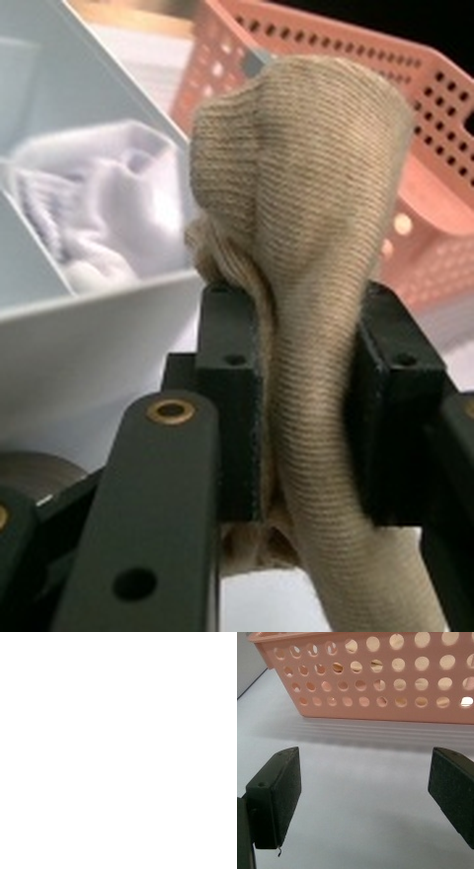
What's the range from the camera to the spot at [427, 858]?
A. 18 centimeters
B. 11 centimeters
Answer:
B. 11 centimeters
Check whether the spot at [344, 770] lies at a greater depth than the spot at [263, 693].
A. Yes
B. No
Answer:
B. No
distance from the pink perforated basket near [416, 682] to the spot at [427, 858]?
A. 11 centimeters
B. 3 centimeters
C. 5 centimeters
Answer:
A. 11 centimeters
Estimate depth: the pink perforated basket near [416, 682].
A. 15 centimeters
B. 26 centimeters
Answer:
A. 15 centimeters
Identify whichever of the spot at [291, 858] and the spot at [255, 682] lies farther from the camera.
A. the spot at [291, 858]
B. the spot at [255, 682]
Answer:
B. the spot at [255, 682]
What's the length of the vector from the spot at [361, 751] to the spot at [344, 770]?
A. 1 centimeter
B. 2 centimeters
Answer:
B. 2 centimeters
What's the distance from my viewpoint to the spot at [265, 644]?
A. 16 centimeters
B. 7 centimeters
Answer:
A. 16 centimeters
